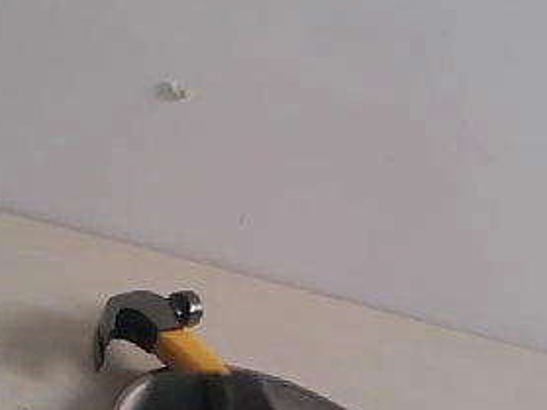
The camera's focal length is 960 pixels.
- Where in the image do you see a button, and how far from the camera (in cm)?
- I can't answer that: there isn't a button in the photo.
